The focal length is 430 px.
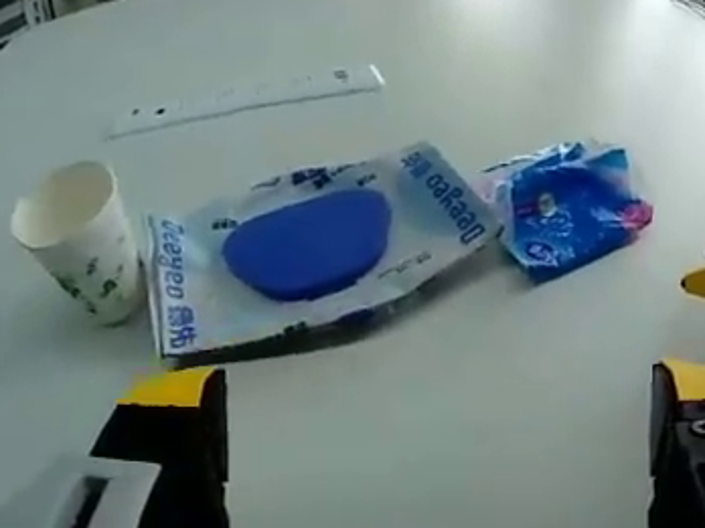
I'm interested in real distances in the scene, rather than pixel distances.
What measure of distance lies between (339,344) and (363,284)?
37 millimetres

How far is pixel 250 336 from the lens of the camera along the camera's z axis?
0.226 meters

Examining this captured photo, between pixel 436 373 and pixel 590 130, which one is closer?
pixel 436 373

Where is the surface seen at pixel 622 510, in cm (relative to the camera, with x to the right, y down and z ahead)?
(12.2, 13.3, 15.7)

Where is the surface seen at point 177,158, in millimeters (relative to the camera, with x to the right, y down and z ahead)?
(-156, -83, 344)

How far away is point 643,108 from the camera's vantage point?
1.256ft

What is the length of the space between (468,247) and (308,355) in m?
0.110

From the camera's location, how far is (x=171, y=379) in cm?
10.6

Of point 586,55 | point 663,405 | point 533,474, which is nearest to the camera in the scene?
point 663,405

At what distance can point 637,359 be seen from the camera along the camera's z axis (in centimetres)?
20.9

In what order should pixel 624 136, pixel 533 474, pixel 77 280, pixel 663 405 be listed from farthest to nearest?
pixel 624 136 → pixel 77 280 → pixel 533 474 → pixel 663 405

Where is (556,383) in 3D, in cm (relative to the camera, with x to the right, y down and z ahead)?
(10.6, 6.9, 20.9)

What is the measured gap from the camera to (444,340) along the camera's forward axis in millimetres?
232

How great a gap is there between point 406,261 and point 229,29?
480 mm

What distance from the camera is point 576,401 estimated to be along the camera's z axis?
0.655ft

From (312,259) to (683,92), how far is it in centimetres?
54.2

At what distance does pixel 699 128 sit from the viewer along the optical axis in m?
0.359

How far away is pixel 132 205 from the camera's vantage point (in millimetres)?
309

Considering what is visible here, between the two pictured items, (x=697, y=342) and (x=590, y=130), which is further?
(x=590, y=130)

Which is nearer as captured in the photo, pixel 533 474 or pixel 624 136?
pixel 533 474

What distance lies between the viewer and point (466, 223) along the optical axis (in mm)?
252

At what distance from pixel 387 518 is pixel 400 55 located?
462 mm

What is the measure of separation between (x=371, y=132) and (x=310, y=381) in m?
0.224
